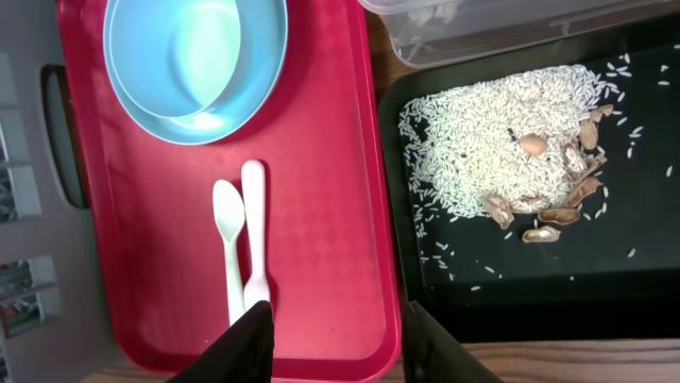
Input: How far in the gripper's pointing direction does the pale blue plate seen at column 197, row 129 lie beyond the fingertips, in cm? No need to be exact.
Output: 24 cm.
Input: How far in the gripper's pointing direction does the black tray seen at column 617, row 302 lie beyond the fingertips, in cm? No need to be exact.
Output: 12 cm.
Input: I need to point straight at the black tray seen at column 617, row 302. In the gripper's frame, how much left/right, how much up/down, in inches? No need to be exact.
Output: Right: 8 in and down: 4 in.
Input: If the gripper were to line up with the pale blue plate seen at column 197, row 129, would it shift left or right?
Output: Left.
